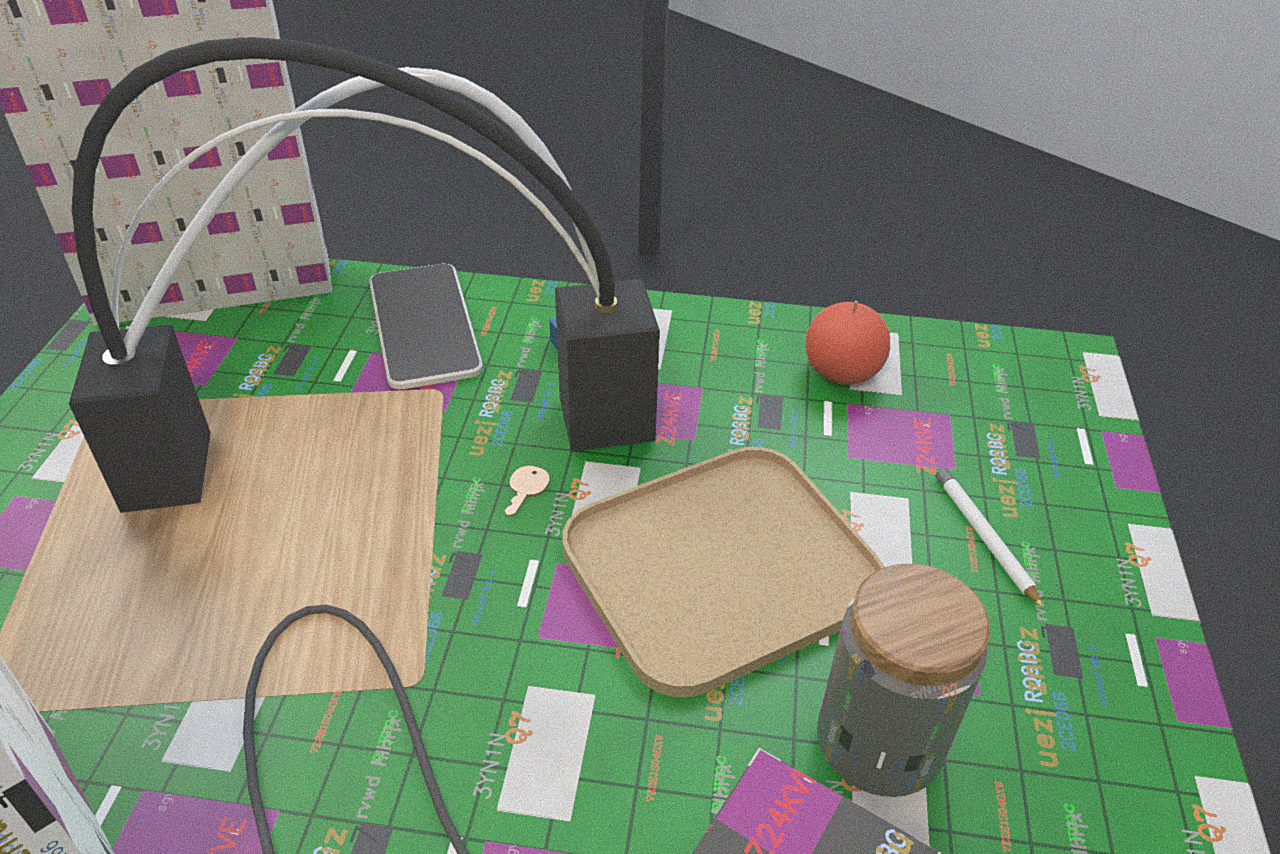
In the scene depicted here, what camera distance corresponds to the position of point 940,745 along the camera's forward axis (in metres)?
0.56

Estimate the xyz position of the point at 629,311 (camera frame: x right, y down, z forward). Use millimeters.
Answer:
(-7, -81, 739)

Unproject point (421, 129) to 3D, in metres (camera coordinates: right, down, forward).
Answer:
(-0.129, -0.176, 0.620)

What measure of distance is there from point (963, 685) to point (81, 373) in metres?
0.57

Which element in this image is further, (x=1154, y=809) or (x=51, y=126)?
(x=51, y=126)

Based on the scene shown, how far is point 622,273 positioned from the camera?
7.417 ft

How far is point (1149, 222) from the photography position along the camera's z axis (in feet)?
8.05

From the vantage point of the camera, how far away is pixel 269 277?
90.7 cm

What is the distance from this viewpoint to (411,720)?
0.62m

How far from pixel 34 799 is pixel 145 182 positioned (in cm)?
57.0

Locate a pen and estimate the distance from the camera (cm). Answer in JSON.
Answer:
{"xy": [988, 535], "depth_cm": 72.8}

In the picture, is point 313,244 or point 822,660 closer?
point 822,660

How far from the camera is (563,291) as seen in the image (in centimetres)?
75.4

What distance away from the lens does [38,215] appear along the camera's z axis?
93.79 inches

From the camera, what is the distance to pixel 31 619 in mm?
671

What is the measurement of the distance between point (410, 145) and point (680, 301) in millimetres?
1919

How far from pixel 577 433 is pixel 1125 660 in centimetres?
39.8

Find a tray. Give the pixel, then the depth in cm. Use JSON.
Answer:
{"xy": [717, 568], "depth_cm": 71.0}
